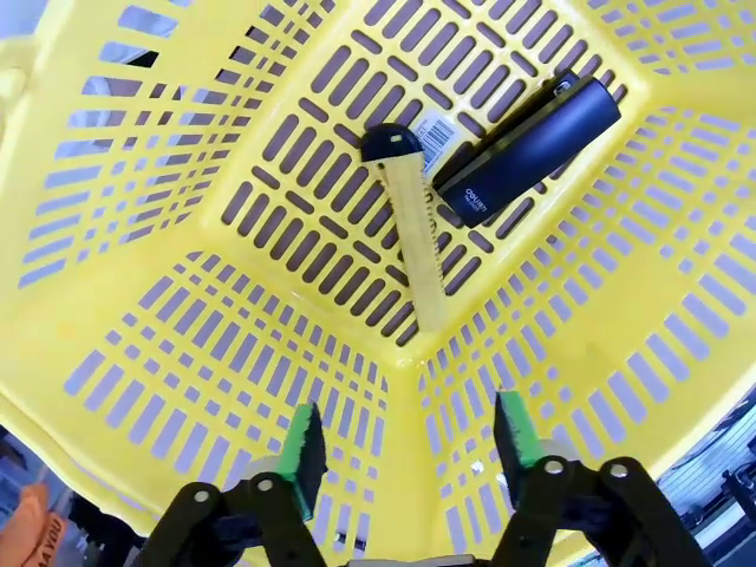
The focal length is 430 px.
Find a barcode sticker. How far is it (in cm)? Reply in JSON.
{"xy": [437, 132], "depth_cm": 25.0}
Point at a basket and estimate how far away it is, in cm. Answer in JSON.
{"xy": [203, 280], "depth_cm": 24.8}
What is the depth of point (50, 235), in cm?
12.7
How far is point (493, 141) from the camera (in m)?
0.24
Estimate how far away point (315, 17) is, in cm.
20.0
